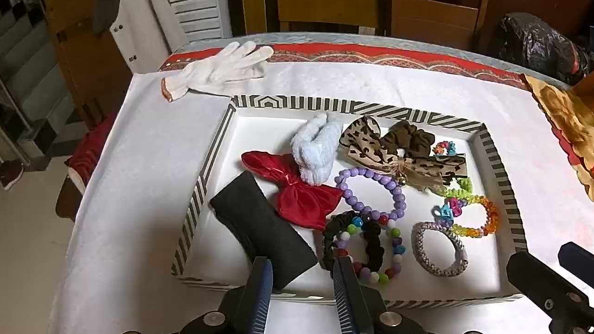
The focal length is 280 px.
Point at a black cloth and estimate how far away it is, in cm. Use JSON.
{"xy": [240, 206], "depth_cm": 24.4}
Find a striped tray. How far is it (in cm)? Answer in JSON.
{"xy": [210, 258], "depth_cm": 24.8}
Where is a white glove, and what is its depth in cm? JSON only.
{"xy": [207, 75], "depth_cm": 40.3}
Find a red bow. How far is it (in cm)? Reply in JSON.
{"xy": [304, 204], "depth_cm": 25.8}
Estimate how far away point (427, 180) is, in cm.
28.0
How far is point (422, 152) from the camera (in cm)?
29.6
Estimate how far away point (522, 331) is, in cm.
20.1
